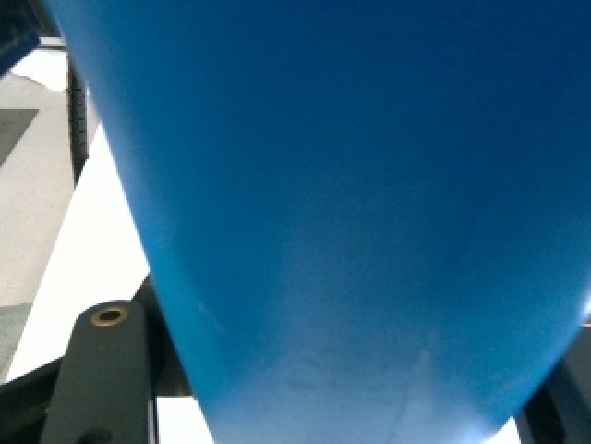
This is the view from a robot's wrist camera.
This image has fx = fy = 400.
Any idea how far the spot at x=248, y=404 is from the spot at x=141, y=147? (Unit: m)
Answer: 0.050 m
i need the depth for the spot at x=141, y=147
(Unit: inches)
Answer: 1.7 in
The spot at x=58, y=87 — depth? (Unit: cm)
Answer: 157.7 cm
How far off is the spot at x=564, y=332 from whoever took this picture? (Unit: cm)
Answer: 6.0 cm
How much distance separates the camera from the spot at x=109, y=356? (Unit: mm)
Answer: 67 mm
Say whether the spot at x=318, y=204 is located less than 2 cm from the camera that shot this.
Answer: no
